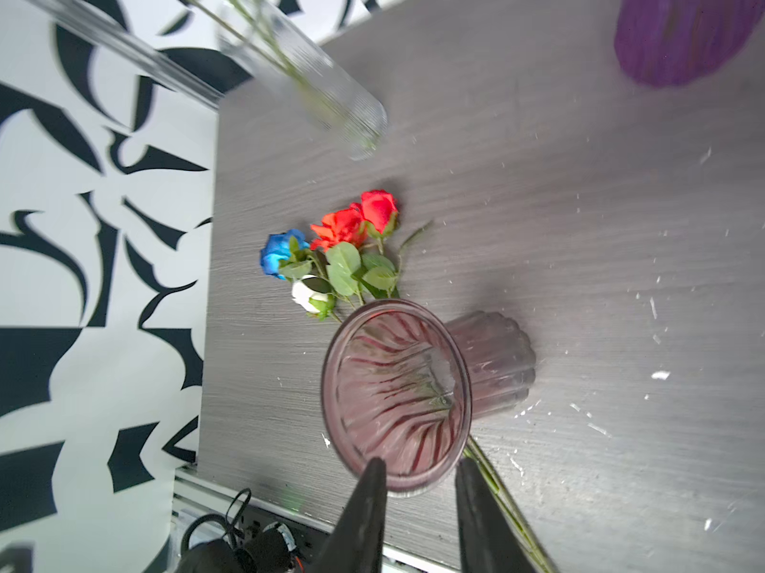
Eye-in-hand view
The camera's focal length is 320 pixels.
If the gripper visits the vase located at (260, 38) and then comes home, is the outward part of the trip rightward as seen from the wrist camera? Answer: no
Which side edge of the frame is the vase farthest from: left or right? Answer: right
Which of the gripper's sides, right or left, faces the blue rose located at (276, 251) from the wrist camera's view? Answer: left
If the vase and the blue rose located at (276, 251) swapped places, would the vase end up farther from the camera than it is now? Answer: yes
